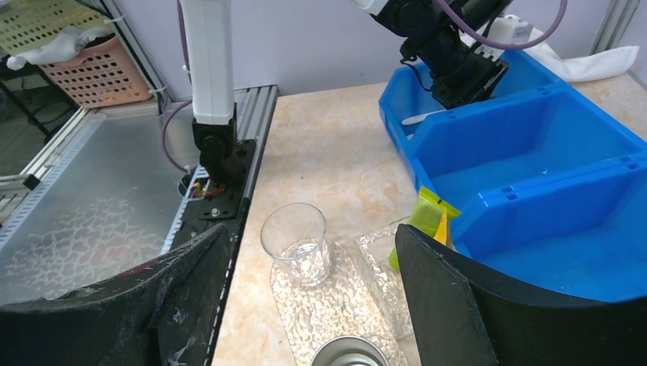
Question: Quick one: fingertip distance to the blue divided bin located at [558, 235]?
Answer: 16.7 in

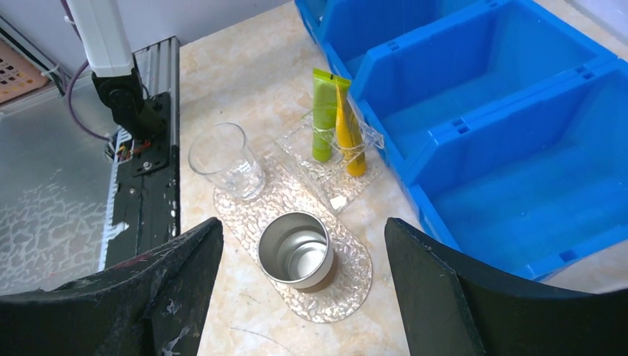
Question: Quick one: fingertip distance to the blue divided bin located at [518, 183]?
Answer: 13.7 in

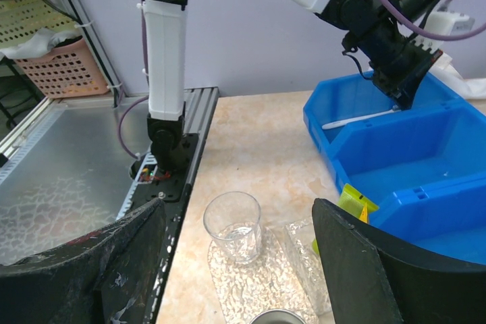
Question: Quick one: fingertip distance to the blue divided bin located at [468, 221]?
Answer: 17.0 in

